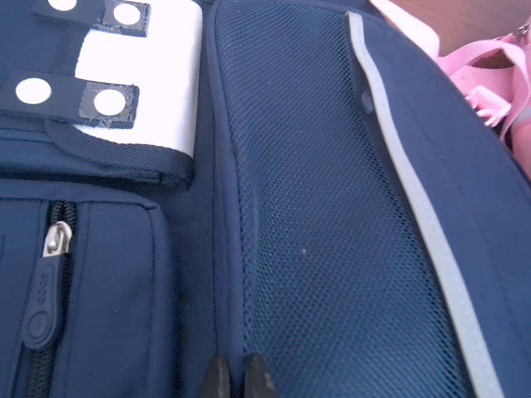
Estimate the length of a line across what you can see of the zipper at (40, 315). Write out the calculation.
Actual size: about 1.5 cm
Opposite edges: (25, 313), (64, 320)
Size in pixels = sqrt((64 - 25)^2 + (320 - 313)^2) = 40 px
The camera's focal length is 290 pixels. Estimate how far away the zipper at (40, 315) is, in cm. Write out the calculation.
Distance from the camera = focal length * actual size / size in pixels = 290 * 1.5 / 40 = 10.9 cm
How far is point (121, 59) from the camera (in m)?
0.159
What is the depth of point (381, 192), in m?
0.121
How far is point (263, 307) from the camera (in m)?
0.099
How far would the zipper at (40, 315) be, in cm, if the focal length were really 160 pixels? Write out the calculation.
Distance from the camera = focal length * actual size / size in pixels = 160 * 1.5 / 40 = 6.0 cm
